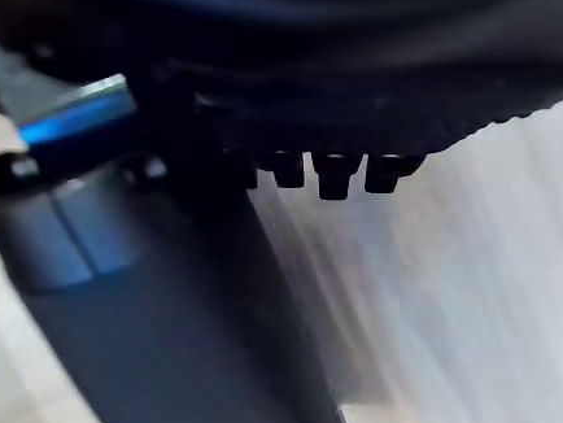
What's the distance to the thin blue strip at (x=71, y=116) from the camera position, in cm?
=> roughly 5.1 centimetres
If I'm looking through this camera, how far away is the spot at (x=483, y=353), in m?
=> roughly 0.198 metres
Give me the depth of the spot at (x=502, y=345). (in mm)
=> roughly 184 millimetres
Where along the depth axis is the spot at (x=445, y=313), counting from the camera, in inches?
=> roughly 8.4 inches
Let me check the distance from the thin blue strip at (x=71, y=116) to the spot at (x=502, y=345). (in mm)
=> roughly 206 millimetres
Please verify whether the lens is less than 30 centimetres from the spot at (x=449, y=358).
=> yes
